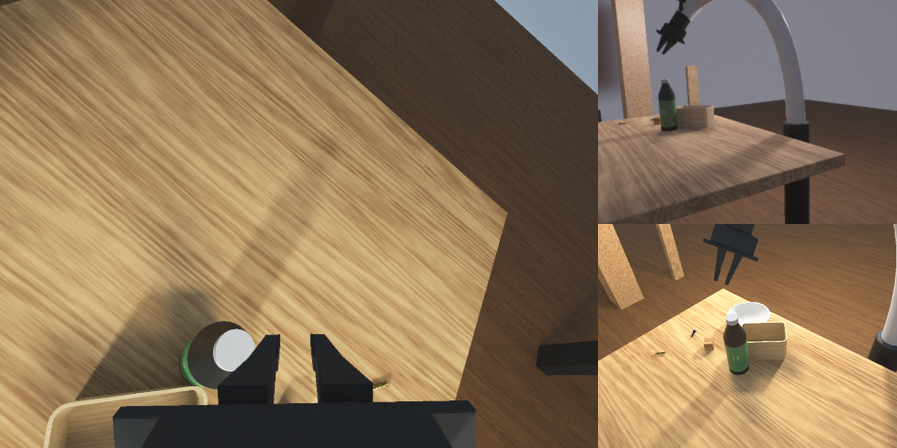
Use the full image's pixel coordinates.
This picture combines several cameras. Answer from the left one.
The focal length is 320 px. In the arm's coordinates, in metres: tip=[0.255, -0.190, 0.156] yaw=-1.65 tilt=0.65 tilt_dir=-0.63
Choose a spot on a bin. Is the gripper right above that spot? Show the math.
Bin: at (98, 416)
Where the gripper would land if it went straight down: (251, 351)
Offset right in the picture ≈ -0.115 m
Offset up in the picture ≈ -0.053 m
Picture right, in the arm's axes = (cos(yaw), sin(yaw)) = (cos(-1.65), sin(-1.65)) = (-0.079, -0.997)
Picture up, in the arm's axes = (-sin(yaw), cos(yaw)) = (0.997, -0.079)
Move = offset right × picture right + offset up × picture up = -0.115 × (-0.079, -0.997) + (-0.053) × (0.997, -0.079) = (-0.044, 0.119) m
Goal = tip + move = (0.255, -0.190) + (-0.044, 0.119) = (0.211, -0.071) m
Distance to move = √((-0.044)² + 0.119²) = 0.127 m
Lined up (within 0.02 m)? 0.127 ≥ 0.02, so no
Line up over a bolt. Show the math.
Bolt: at (382, 385)
Where the gripper would land if it went straight down: (251, 351)
Offset right in the picture ≈ 0.240 m
Offset up in the picture ≈ -0.032 m
Picture right, in the arm's axes = (cos(yaw), sin(yaw)) = (cos(-1.65), sin(-1.65)) = (-0.079, -0.997)
Picture up, in the arm's axes = (-sin(yaw), cos(yaw)) = (0.997, -0.079)
Move = offset right × picture right + offset up × picture up = 0.240 × (-0.079, -0.997) + (-0.032) × (0.997, -0.079) = (-0.051, -0.237) m
Goal = tip + move = (0.255, -0.190) + (-0.051, -0.237) = (0.204, -0.427) m
Distance to move = √((-0.051)² + (-0.237)²) = 0.242 m
Lined up to begin with (within 0.02 m)? 0.242 ≥ 0.02, so no
